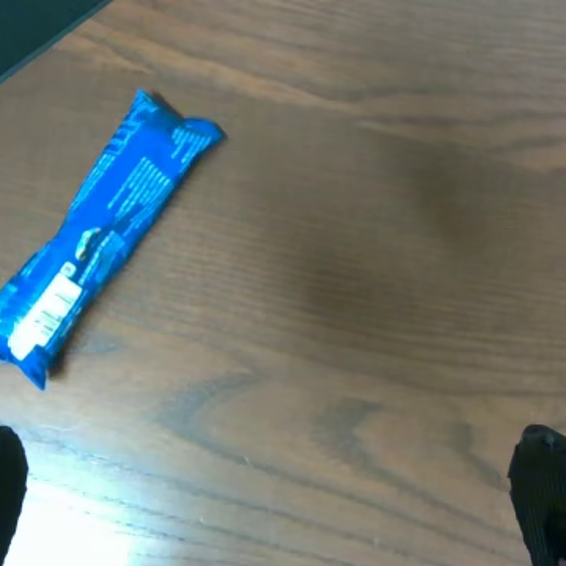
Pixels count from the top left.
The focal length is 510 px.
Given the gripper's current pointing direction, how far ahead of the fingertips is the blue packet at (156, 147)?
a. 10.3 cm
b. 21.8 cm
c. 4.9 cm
b. 21.8 cm
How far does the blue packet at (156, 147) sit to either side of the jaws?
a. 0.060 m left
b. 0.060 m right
a. 0.060 m left
